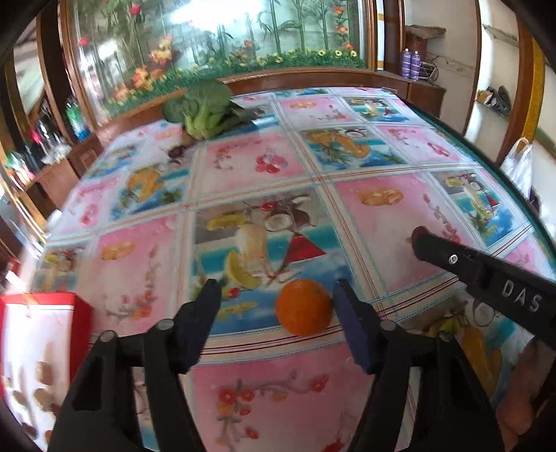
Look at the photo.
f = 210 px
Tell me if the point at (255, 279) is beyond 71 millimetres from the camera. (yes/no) Yes.
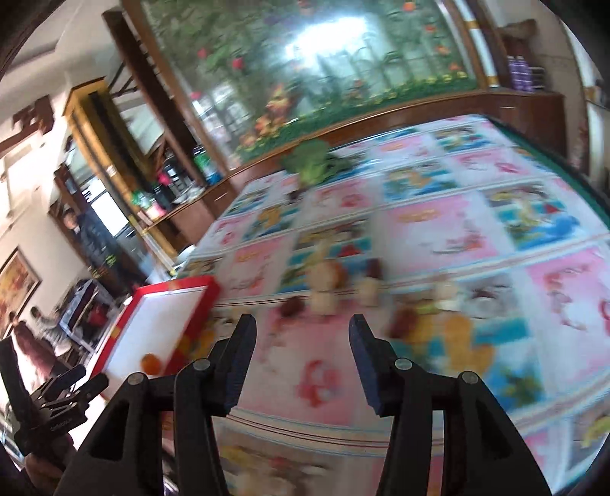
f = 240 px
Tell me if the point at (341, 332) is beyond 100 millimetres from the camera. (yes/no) Yes.
